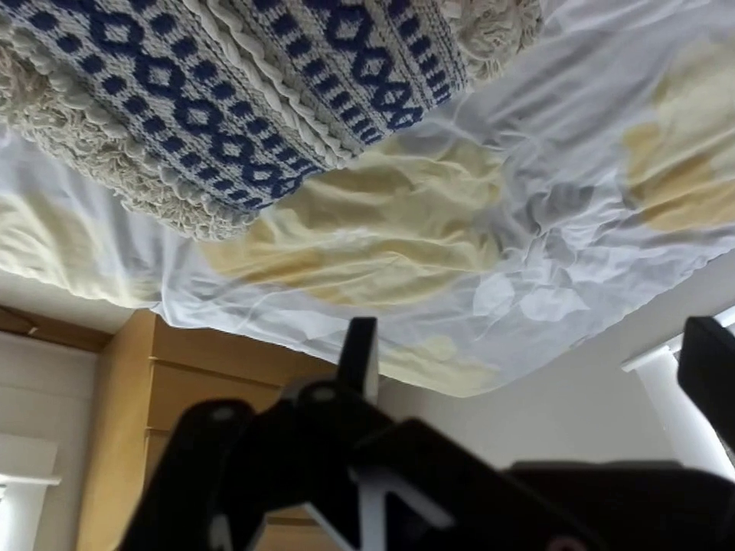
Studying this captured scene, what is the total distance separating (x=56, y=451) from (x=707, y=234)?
2.154 metres

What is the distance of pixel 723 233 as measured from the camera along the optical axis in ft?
3.231

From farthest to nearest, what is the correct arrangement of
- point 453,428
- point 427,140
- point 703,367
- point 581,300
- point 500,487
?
point 453,428 > point 581,300 > point 427,140 > point 703,367 > point 500,487

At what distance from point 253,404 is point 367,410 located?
2028 mm

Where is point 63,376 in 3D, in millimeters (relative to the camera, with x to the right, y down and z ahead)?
(-1162, 389, 2285)

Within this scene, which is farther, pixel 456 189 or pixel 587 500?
pixel 456 189

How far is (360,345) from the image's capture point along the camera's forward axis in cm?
13.8

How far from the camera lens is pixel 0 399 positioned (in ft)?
6.904

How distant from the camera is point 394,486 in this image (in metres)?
0.088

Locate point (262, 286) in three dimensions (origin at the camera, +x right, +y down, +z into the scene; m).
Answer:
(-0.168, 0.018, 0.926)

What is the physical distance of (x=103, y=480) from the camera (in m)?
1.921

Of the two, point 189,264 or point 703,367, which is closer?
point 703,367

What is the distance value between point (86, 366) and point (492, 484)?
256.5 centimetres

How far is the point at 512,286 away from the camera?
105.0 cm

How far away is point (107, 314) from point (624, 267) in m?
2.009

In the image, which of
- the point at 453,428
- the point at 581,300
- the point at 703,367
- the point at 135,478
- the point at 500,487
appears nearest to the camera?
the point at 500,487

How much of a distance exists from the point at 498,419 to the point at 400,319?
3.398 ft

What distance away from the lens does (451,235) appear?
2.872ft

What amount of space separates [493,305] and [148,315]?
4.646 ft

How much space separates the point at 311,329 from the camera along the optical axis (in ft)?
3.420

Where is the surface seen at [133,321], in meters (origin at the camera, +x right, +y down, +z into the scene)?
(-0.863, 0.170, 2.179)

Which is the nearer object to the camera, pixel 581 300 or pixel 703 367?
pixel 703 367

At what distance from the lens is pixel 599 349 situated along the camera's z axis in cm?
170.9
